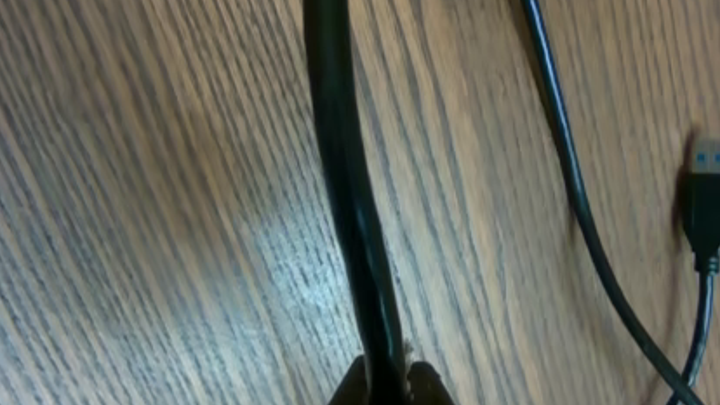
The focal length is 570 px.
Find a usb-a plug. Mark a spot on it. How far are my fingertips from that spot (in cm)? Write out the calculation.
Where the fingertips would meet: pixel (396, 387), depth ≈ 9.5 cm
Usb-a plug: pixel (712, 199), depth ≈ 20.5 cm
Ahead = object depth - fingertip depth = 20.5 - 9.5 = 11.0 cm
Right of the fingertips ≈ 11.4 cm
Down from the fingertips ≈ -2.9 cm
Total distance = √(ahead² + right² + down²) = √(11.0² + 11.4² + (-2.9)²) = 16.1 cm
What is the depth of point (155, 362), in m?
0.14
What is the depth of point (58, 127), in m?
0.13
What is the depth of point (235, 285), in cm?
14.8
